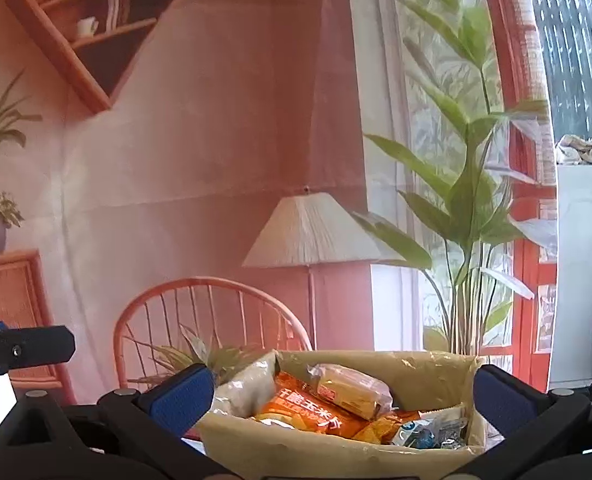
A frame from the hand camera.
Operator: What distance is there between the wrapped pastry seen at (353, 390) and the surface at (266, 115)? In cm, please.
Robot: Somewhere around 46.8 cm.
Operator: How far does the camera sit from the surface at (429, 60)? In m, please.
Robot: About 0.664 m.
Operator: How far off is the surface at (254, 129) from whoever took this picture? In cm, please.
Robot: I'd say 68.5 cm.
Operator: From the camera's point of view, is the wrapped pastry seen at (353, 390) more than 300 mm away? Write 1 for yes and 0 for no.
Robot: 1
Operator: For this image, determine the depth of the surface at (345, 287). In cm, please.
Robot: 71.6 cm, roughly.
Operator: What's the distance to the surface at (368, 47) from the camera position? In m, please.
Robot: Close to 0.665 m.
